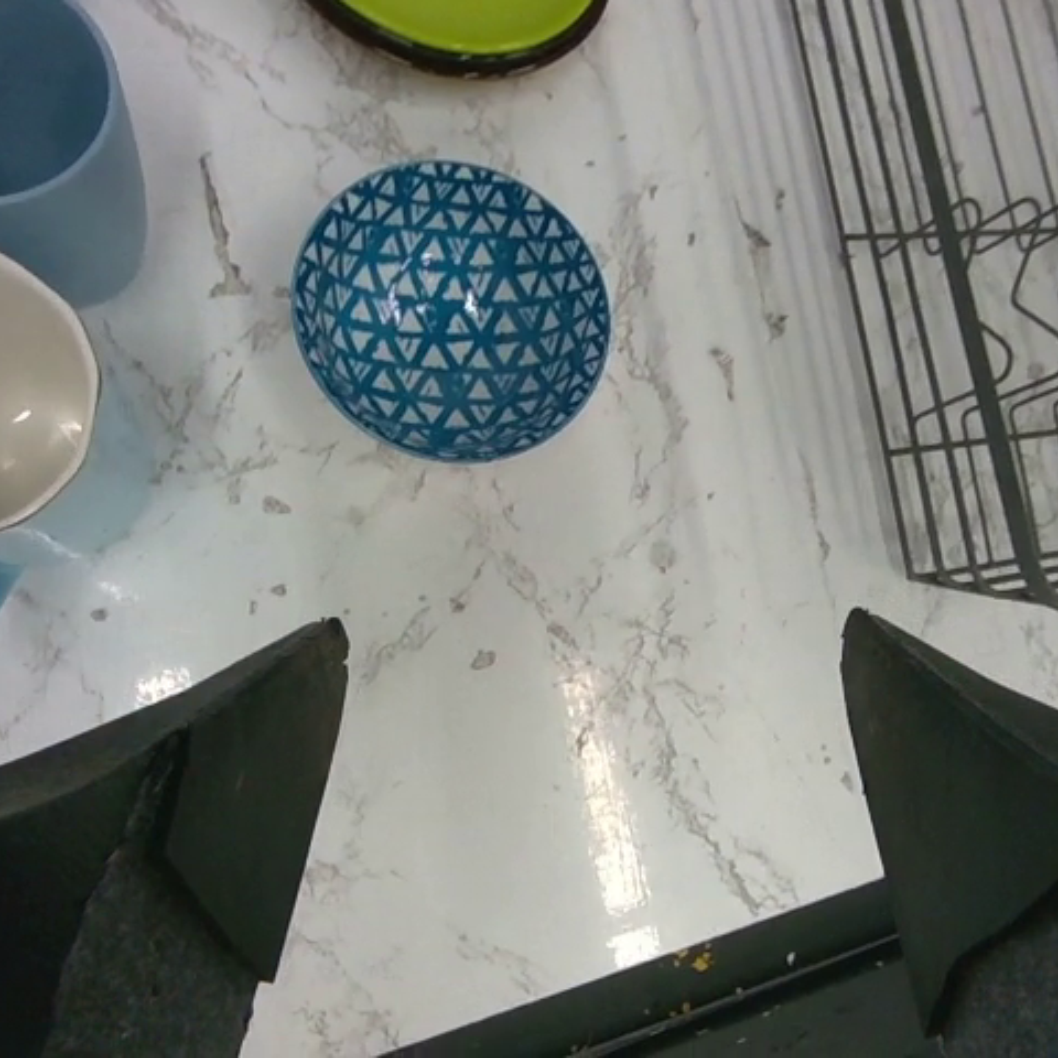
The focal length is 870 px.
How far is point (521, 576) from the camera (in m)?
0.371
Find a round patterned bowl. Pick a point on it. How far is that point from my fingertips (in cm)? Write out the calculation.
Where the fingertips would meet: pixel (591, 640), depth ~ 14.9 cm
Round patterned bowl: pixel (448, 296), depth ~ 36.6 cm
Forward = object depth - fingertip depth = 36.6 - 14.9 = 21.7 cm
Right of the fingertips ~ -6.3 cm
Down from the fingertips ~ -11.9 cm
Total distance = sqrt(forward**2 + right**2 + down**2) = sqrt(21.7**2 + (-6.3)**2 + (-11.9)**2) = 25.5 cm
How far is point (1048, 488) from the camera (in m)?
0.463
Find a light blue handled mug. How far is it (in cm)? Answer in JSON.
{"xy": [18, 463], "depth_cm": 31.9}
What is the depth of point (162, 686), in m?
0.324
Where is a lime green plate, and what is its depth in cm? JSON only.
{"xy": [468, 38], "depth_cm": 36.3}
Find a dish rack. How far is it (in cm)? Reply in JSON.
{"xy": [1052, 166], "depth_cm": 49.8}
